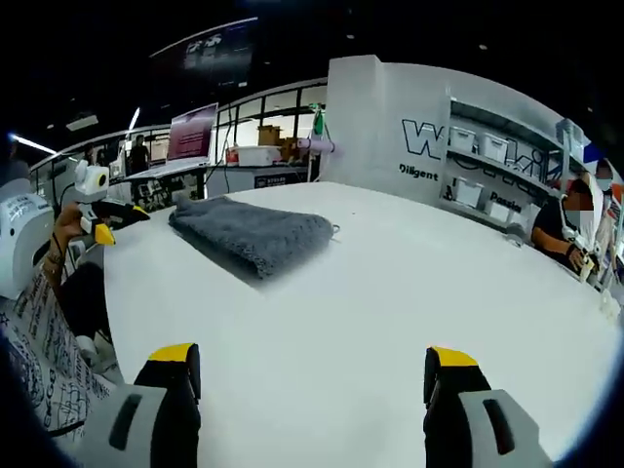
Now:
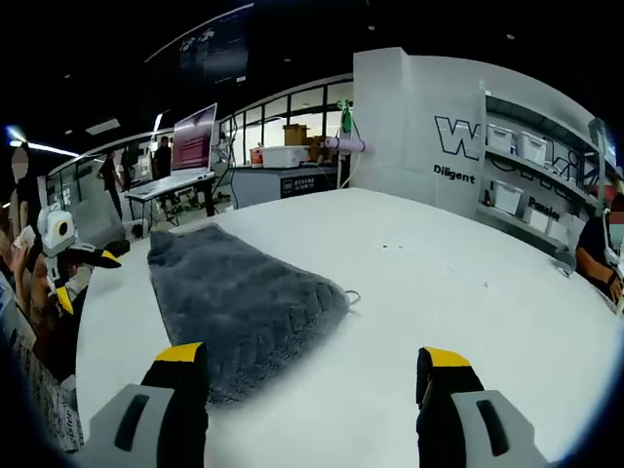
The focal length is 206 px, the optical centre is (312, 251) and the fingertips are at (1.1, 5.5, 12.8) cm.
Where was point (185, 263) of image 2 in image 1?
[213, 213]
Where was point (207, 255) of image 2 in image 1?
[229, 209]
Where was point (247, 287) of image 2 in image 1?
[266, 221]
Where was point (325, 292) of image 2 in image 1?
[320, 220]
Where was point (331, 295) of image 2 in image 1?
[324, 222]
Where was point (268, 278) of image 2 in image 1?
[279, 217]
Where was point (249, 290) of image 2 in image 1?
[269, 222]
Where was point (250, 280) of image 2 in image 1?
[266, 218]
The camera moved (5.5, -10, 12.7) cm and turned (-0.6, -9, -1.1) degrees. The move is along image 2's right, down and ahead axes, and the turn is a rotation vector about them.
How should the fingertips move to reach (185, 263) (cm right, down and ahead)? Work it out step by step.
In image 1: (213, 213)
Lens distortion: too large to triangulate
Depth by eye ≈ 26.5 cm
Right of the camera ≈ -19.0 cm
Down from the camera ≈ 1.8 cm
Offset = (right, down, depth) - fingertips = (-19.0, 1.8, 26.5) - (1.1, 5.5, 12.8) = (-20.1, -3.7, 13.7) cm
Between the fingers? no
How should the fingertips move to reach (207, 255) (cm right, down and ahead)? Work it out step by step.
In image 1: (229, 209)
Lens distortion: small
Corrected for the turn = (229, 209) rotated by (0.6, 9, 1.1) degrees = (265, 208)
Shift in x = 265 - 207 = 58 px
Pixels from centre = 265 - 312 = -47 px
Depth = (focal length × move right - pixels from centre × move ahead) / shift = (206 × 5.5 - (-47) × 12.7) / 58 = (1133 - (-596.9)) / 58 = 1729.9 / 58 = 29.8 cm
Right of the camera ≈ -16.9 cm
Down from the camera ≈ 0.7 cm
Offset = (right, down, depth) - fingertips = (-16.9, 0.7, 29.8) - (1.1, 5.5, 12.8) = (-18.0, -4.8, 17.0) cm
Between the fingers? no
